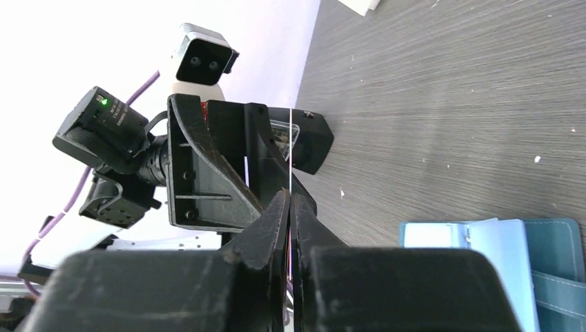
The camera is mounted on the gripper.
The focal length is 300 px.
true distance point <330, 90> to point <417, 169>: 0.304 m
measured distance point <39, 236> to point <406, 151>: 0.509 m
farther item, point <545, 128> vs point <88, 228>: Point <88, 228>
